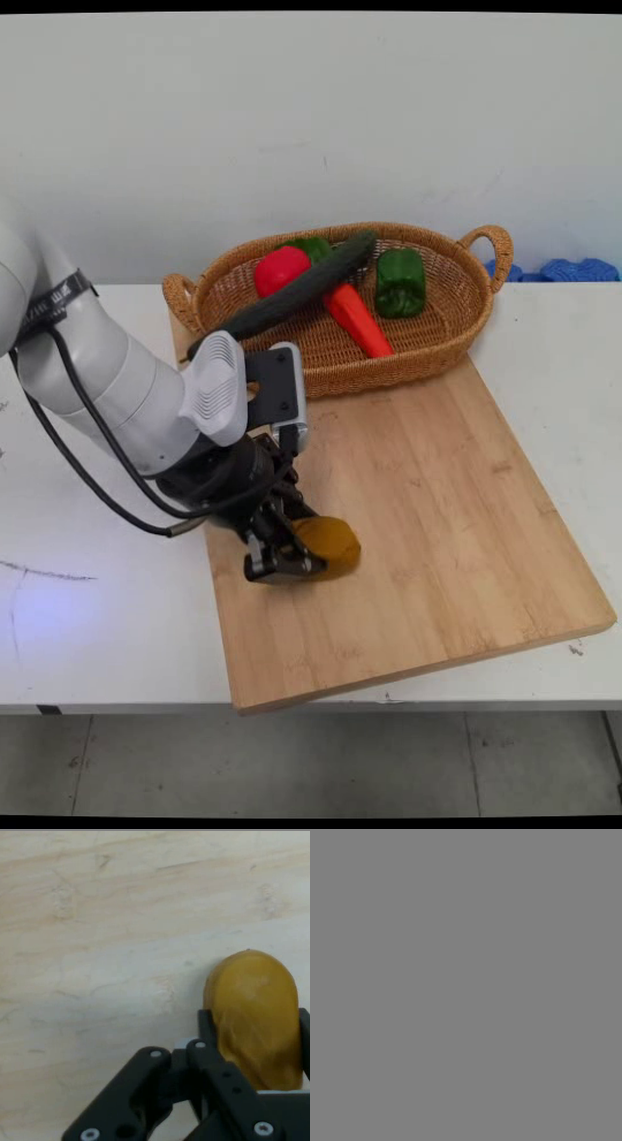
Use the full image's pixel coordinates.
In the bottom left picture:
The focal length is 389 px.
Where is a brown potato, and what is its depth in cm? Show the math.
Location: (257, 1011)
Endpoints: (214, 1023), (298, 1018)
Apparent size = sqrt((298 - 214)**2 + (1023 - 1018)**2) = 84 px
Actual size ~ 3.8 cm
Distance = focal length * actual size / apparent size = 389 * 3.8 / 84 = 17.6 cm
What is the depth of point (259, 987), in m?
0.180
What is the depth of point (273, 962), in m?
0.190
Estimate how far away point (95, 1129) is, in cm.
10.1
